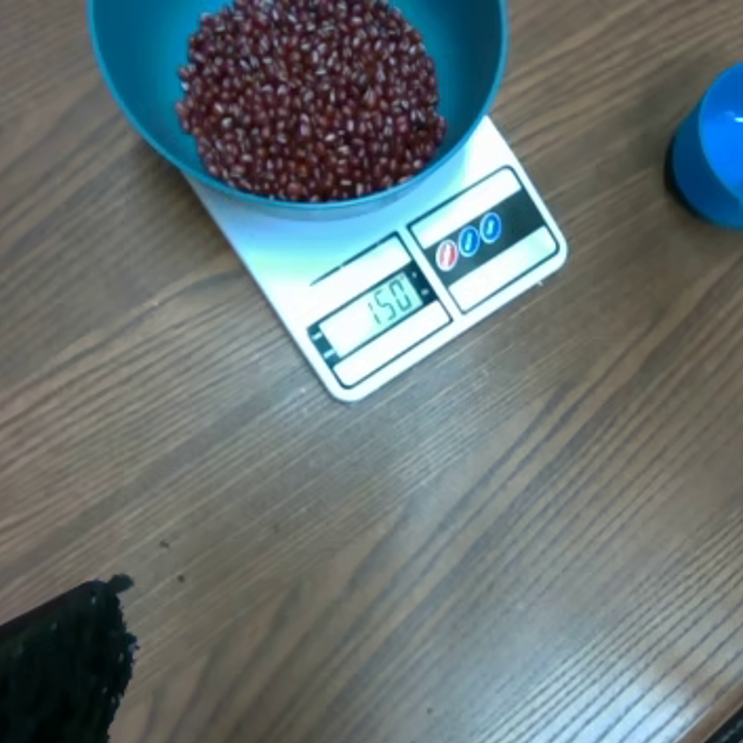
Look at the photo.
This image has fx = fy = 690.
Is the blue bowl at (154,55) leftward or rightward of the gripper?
left

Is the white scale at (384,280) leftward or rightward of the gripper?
left

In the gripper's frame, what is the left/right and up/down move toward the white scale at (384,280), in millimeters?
left: 41; down: 38

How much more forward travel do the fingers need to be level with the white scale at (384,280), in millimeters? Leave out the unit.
271

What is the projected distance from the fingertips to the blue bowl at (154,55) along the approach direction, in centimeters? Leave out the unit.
27.0

